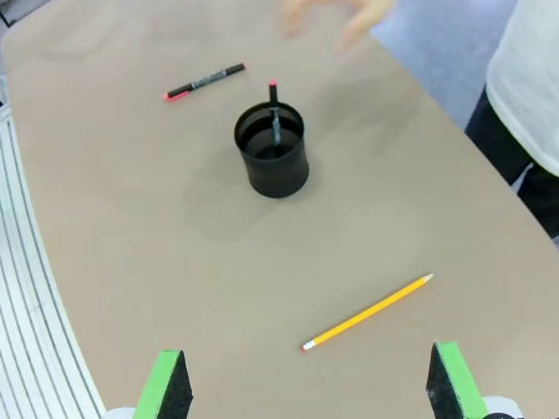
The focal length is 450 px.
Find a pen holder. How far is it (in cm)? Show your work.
Location: (278, 168)
Opposite edges: (266, 102), (276, 198)
Span in pixels = sqrt((276 - 266)^2 + (198 - 102)^2) = 97 px
Actual span: about 12.2 cm
Depth = focal length * actual span / span in pixels = 450 * 12.2 / 97 = 56.6 cm
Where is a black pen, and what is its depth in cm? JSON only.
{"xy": [181, 92], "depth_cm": 66.1}
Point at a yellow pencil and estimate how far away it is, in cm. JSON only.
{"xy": [421, 281], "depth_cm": 52.9}
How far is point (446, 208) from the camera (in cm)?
56.7
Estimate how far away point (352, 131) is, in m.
0.620
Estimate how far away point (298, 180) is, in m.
0.572
